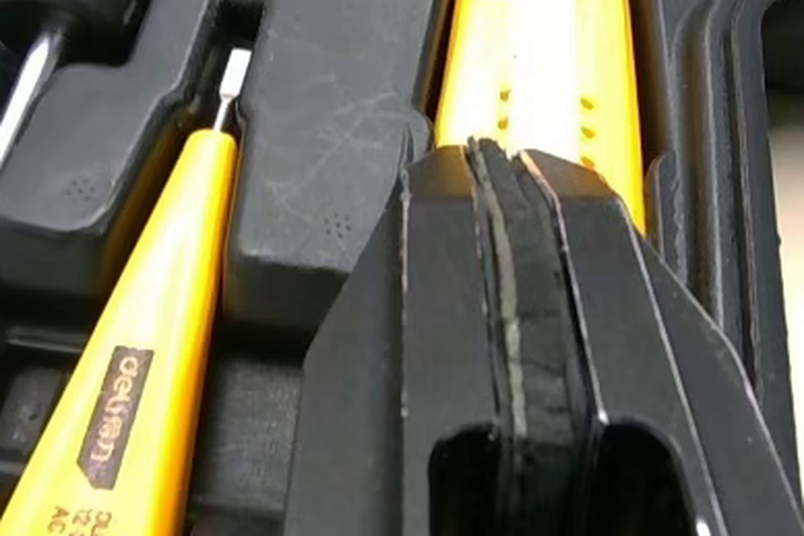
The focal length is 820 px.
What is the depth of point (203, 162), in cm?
10.5
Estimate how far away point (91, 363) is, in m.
0.090
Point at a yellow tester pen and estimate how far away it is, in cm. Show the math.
Position in the image: (538, 79)
Endpoints: (450, 59), (632, 47)
Apparent span = sqrt((632 - 450)^2 + (59 - 47)^2) = 182 px
True span: about 2.7 cm
Distance = focal length * true span / apparent span = 820 * 2.7 / 182 = 12.2 cm
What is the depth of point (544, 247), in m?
0.068
